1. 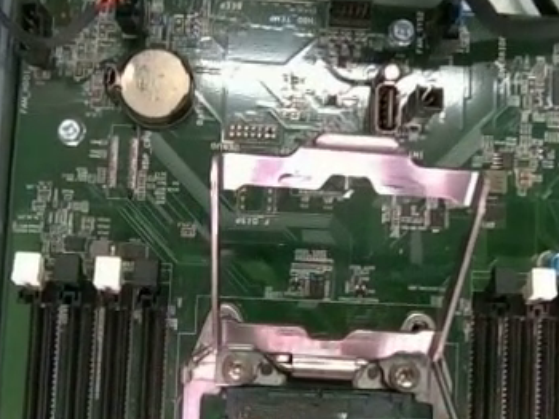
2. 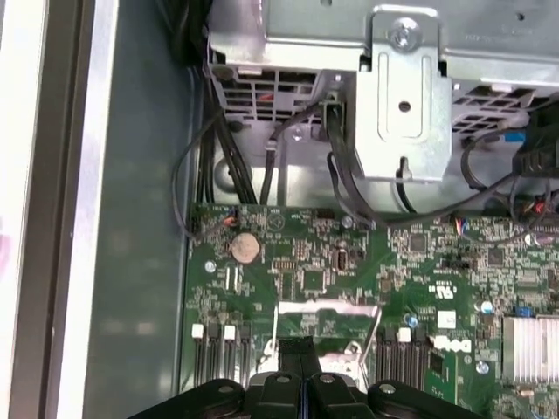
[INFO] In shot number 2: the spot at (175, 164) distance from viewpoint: 21 cm.
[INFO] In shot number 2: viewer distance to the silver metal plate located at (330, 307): 24 cm.
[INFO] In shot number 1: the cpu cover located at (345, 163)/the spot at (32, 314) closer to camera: The cpu cover located at (345, 163).
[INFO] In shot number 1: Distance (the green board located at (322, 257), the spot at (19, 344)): 9 cm.
